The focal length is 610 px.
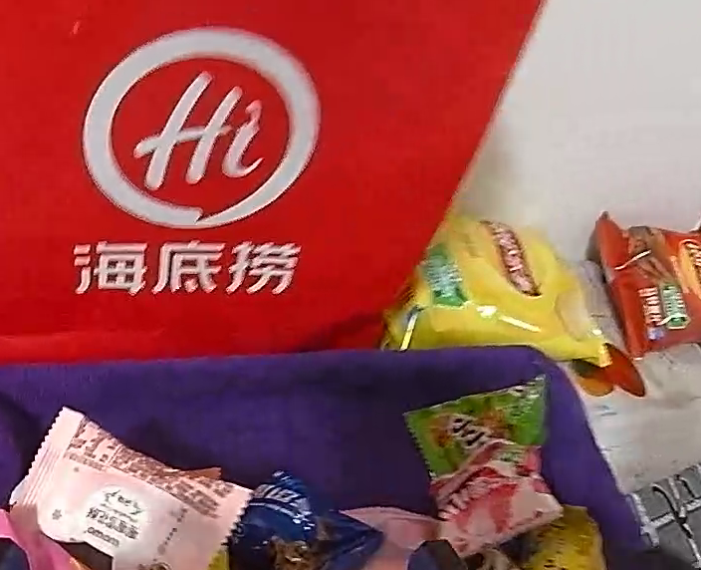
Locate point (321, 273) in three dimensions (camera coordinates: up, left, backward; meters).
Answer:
(0.005, 0.013, -0.277)

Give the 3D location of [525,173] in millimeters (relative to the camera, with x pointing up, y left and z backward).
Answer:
(88, -137, -459)

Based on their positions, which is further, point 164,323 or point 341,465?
point 341,465

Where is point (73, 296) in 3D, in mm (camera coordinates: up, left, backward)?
(-3, 117, -242)

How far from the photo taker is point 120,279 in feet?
0.803

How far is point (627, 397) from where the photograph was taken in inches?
16.94

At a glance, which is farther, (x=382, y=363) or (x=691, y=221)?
(x=691, y=221)

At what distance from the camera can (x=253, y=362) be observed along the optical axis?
0.970 ft

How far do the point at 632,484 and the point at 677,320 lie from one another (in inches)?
7.03

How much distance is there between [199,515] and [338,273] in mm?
128

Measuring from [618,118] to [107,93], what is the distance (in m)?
0.410

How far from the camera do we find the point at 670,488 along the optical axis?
0.360 meters

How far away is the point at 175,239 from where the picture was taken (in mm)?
240

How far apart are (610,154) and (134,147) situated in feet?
1.347

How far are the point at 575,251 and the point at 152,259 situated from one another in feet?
1.374

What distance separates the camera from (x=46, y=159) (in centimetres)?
19.4

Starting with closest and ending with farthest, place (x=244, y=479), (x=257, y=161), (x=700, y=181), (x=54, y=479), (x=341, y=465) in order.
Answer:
1. (x=54, y=479)
2. (x=257, y=161)
3. (x=244, y=479)
4. (x=341, y=465)
5. (x=700, y=181)

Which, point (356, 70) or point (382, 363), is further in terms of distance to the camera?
point (382, 363)

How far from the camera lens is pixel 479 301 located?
37.4cm

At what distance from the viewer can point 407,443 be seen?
327mm

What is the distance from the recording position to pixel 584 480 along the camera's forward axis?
1.054 feet

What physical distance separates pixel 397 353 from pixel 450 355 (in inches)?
1.35

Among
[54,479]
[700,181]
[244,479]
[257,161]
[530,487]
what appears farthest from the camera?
[700,181]
